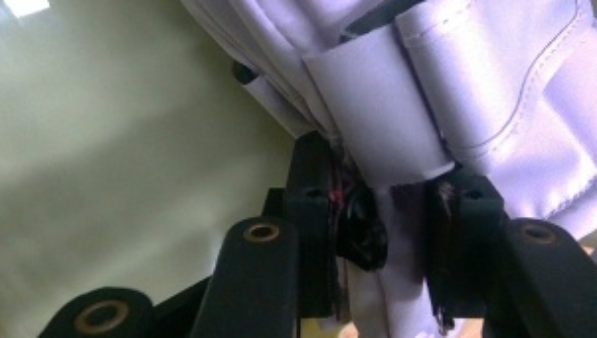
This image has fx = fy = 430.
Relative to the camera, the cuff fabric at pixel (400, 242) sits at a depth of 0.09 m.
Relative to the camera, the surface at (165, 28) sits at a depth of 0.14 m.
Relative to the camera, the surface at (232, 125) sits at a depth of 0.15 m.
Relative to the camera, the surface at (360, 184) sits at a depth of 0.09 m.
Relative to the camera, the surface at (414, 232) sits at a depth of 0.09 m.
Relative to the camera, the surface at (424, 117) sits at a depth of 0.08 m.
